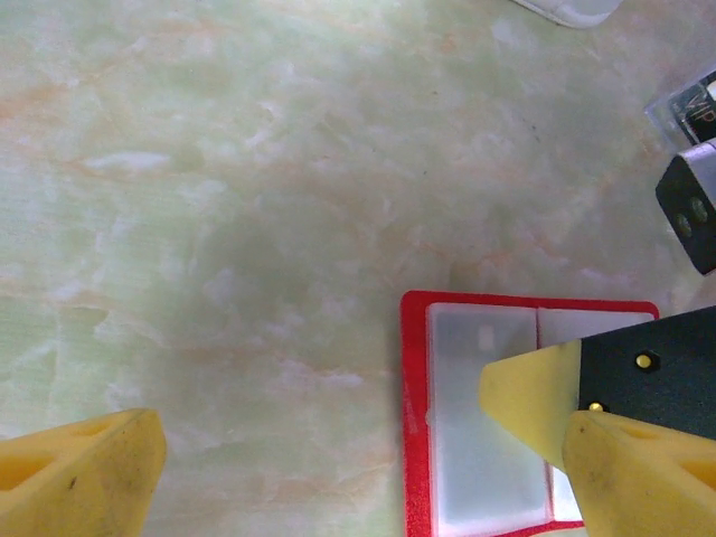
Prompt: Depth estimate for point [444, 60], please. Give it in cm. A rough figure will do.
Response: 24

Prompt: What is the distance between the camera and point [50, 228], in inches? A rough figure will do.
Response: 6

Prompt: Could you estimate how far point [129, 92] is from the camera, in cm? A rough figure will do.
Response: 18

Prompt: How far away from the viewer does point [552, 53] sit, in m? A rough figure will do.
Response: 0.27

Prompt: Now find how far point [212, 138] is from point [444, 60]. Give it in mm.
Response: 134

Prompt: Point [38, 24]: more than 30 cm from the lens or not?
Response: No

